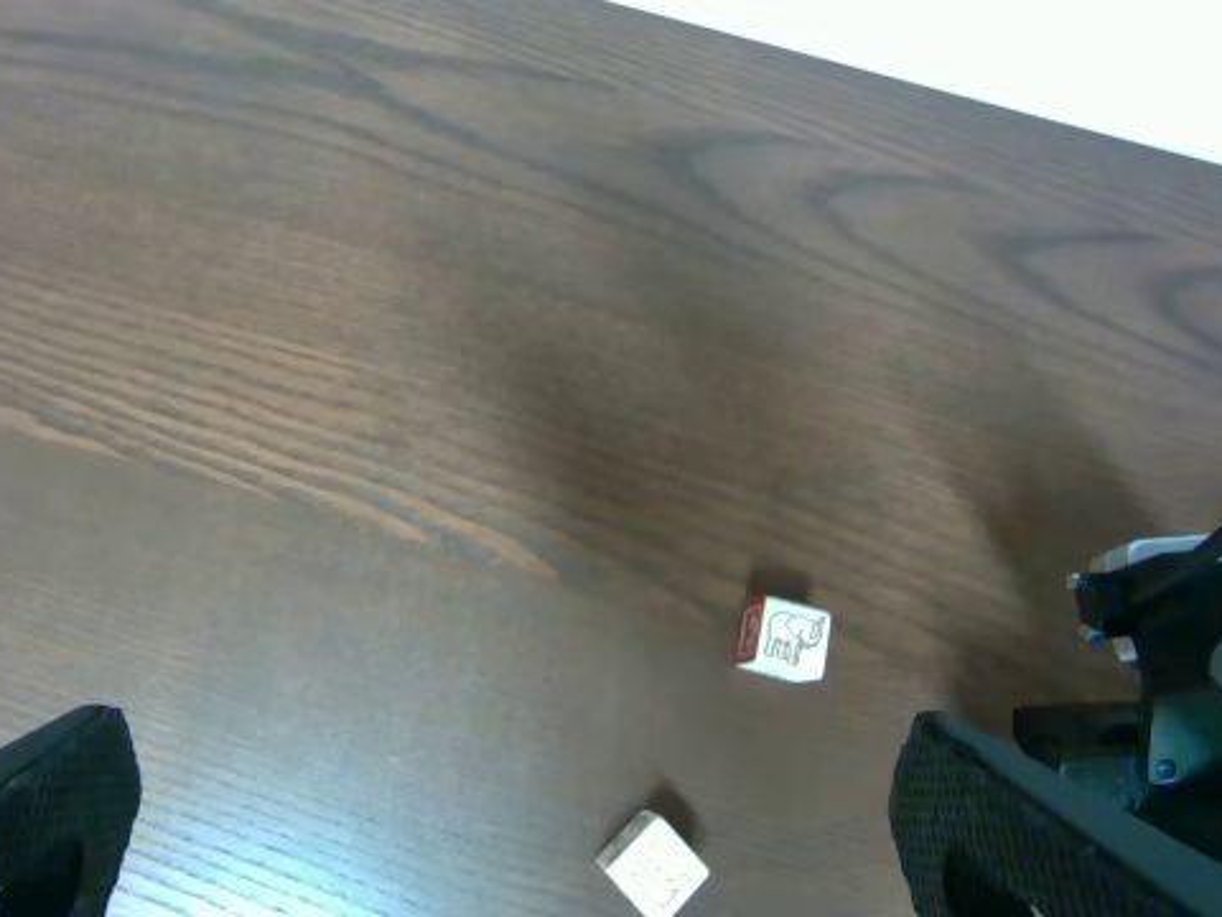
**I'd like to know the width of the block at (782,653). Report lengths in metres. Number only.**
0.035

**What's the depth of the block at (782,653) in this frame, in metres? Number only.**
0.358

